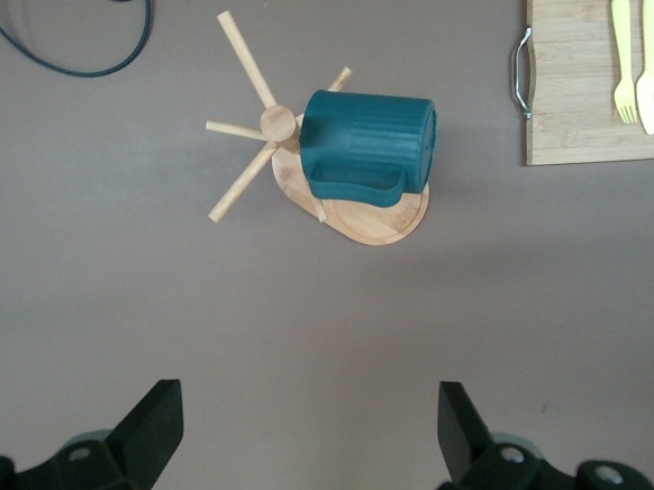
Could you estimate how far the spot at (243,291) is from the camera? 60.9 cm
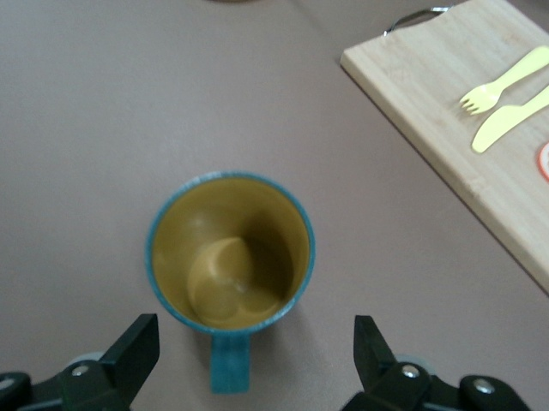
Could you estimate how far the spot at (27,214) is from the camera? 25.8 cm
